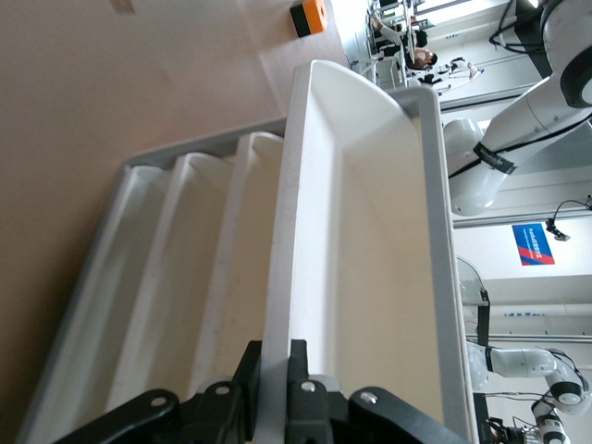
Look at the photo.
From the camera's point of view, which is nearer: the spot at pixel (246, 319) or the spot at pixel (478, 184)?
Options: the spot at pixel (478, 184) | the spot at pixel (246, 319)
the spot at pixel (246, 319)

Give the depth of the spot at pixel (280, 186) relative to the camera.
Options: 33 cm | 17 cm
17 cm

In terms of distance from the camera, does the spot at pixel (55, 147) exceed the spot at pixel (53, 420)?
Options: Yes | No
Yes

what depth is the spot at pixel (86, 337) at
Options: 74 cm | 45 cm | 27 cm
27 cm

